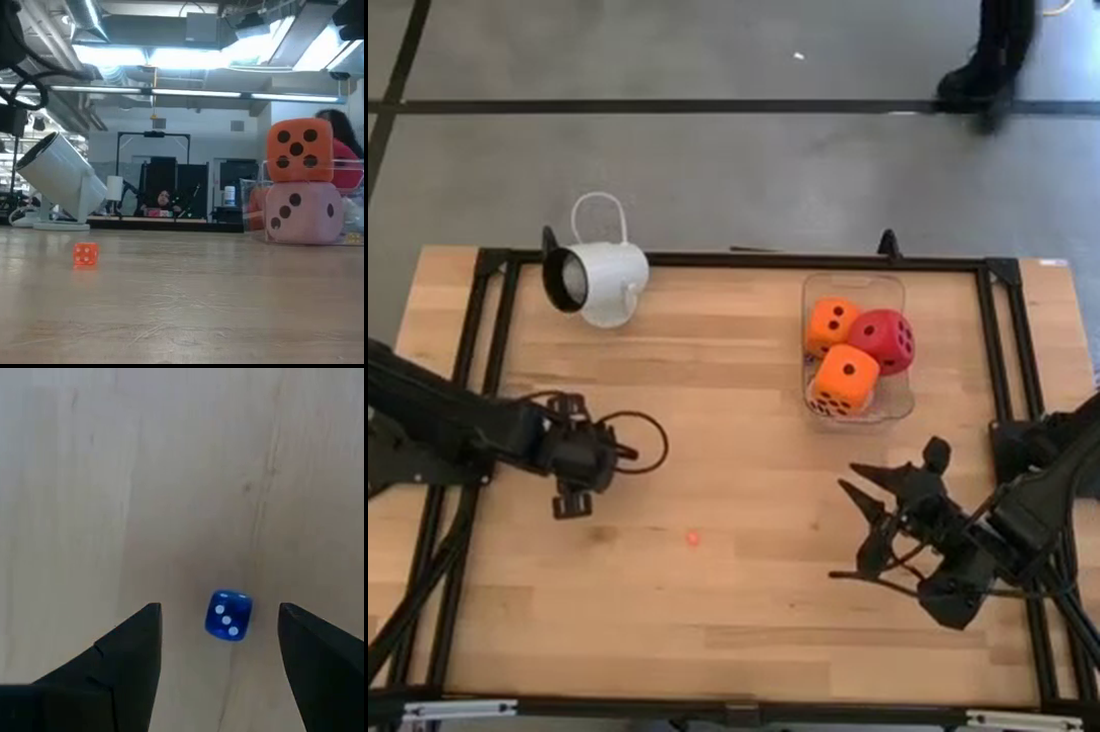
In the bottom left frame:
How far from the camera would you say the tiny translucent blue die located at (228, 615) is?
about 12.1cm
